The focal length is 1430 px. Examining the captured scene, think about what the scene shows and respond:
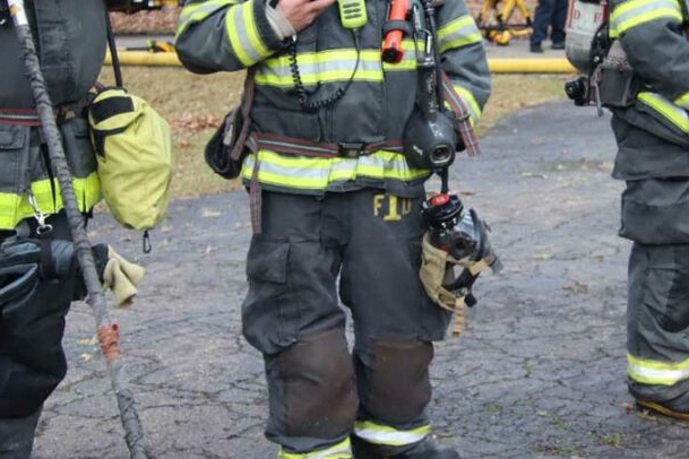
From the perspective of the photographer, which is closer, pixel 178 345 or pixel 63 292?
pixel 63 292

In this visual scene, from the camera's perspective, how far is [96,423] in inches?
204

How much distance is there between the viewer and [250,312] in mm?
4376

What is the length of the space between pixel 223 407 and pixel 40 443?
26.4 inches

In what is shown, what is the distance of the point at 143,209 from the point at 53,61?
0.48 m

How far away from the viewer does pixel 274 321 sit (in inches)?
170

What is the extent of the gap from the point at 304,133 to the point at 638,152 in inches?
54.6

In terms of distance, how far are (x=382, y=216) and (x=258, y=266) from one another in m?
0.40

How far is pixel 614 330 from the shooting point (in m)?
6.13

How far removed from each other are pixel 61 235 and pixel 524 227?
442cm

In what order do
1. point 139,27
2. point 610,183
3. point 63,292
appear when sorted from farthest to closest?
point 139,27, point 610,183, point 63,292

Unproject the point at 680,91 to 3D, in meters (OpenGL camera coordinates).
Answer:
(1.14, 0.47, -4.77)

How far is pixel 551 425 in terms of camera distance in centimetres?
505

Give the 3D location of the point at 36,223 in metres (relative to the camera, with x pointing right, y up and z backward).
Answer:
(-0.83, 0.02, -3.95)

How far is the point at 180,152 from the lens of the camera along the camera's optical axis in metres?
10.9

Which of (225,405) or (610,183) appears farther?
(610,183)

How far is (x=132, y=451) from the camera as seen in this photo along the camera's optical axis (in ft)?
11.5

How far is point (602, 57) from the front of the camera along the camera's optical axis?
5161mm

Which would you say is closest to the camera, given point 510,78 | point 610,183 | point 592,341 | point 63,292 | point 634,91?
point 63,292

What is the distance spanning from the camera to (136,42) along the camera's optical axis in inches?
711

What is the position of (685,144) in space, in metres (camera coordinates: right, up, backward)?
(1.19, 0.30, -4.91)

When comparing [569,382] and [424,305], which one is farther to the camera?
[569,382]

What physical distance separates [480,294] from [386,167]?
2524mm
